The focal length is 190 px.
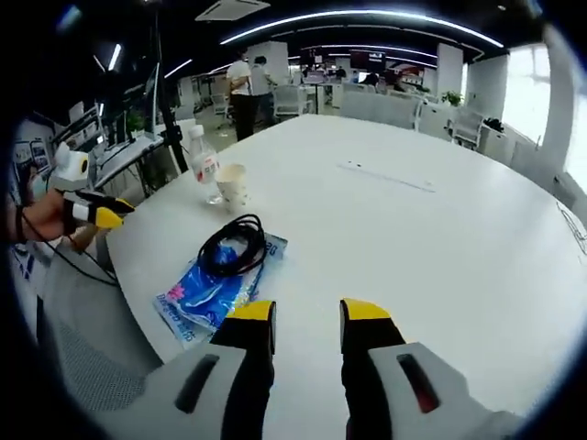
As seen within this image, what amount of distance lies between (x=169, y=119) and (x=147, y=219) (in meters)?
0.390

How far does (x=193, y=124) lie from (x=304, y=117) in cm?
137.1

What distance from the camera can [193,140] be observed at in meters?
0.318

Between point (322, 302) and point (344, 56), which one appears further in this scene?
point (344, 56)

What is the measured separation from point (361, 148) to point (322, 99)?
149.55 inches

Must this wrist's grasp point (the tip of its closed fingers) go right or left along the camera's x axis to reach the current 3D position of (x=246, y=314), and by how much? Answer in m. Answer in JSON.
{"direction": "left", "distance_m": 0.039}

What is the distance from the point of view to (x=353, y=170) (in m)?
0.484

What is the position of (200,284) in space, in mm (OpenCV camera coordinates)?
(-143, 98, 232)

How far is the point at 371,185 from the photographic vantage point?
1.403 ft

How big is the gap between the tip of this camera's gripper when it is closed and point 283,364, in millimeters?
123

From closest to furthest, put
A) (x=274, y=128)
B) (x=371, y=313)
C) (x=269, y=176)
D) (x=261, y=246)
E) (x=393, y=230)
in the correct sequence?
(x=371, y=313)
(x=261, y=246)
(x=393, y=230)
(x=269, y=176)
(x=274, y=128)

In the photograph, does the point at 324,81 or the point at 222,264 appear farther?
the point at 324,81

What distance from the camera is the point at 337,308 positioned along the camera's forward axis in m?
0.220

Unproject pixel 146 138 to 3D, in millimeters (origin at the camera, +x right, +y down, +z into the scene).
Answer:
(-576, -281, 499)

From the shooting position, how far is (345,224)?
0.336m

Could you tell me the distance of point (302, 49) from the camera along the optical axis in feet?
8.850

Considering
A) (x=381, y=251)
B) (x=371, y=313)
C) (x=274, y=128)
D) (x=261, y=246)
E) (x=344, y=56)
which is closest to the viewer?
(x=371, y=313)

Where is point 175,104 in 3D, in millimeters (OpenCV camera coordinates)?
(-3159, -2742, 3474)

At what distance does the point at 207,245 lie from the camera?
27.3 cm

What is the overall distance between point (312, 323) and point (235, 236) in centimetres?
17.6

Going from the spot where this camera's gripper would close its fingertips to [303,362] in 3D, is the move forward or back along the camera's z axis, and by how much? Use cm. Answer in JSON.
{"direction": "forward", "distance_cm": 4.2}

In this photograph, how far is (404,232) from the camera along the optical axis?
1.017 feet

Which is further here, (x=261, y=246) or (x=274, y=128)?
(x=274, y=128)

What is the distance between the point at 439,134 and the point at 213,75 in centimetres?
531.2

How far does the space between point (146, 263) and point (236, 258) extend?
8.54 inches

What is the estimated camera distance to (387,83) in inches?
82.51

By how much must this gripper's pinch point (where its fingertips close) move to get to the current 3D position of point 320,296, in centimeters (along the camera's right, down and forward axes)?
(1.2, 5.1, 10.8)
